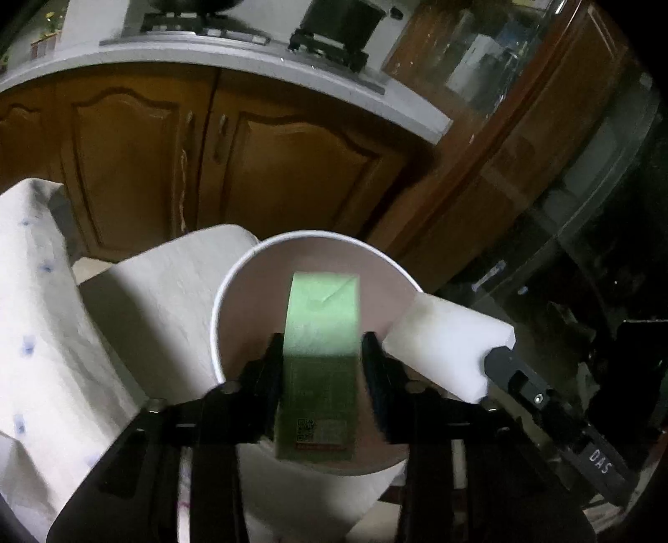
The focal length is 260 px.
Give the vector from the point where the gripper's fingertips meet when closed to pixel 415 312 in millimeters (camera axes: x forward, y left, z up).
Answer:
(35, -64, 9)

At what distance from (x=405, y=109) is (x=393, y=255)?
0.362 m

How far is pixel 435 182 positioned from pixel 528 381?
53.1 centimetres

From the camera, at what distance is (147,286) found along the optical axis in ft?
1.195

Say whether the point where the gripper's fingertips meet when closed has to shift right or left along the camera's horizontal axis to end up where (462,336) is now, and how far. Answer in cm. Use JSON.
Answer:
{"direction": "right", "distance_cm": 8.2}

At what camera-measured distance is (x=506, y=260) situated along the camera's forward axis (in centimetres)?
84.7

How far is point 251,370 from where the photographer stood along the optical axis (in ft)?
0.279

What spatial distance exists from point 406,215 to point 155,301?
58.0cm

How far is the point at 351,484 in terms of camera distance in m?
0.305

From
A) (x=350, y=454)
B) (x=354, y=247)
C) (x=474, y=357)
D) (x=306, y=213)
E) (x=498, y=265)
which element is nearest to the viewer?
(x=350, y=454)

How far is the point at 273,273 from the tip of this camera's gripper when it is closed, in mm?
115

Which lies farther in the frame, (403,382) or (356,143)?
(356,143)

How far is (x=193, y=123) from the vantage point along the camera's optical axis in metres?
0.417

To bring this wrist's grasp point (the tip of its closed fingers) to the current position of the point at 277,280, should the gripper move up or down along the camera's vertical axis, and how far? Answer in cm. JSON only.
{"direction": "up", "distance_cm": 3.0}

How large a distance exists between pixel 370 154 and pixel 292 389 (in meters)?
0.551

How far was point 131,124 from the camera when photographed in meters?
0.373

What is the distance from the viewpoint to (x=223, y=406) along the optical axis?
64 millimetres

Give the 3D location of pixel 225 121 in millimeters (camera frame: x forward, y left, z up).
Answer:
(433, 195, 311)

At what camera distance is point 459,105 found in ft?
1.542

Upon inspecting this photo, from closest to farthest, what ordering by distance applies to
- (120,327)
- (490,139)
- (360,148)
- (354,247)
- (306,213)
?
(354,247) → (120,327) → (490,139) → (360,148) → (306,213)

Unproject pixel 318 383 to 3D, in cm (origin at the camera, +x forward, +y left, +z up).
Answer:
(9.0, 0.1, -4.1)

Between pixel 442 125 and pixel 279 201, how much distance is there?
1.403 ft

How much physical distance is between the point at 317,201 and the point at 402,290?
43.6cm

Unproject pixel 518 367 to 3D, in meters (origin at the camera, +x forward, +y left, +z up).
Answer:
(0.096, -0.100, -0.047)

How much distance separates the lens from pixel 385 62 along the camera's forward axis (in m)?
0.732

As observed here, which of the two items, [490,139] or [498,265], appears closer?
[490,139]
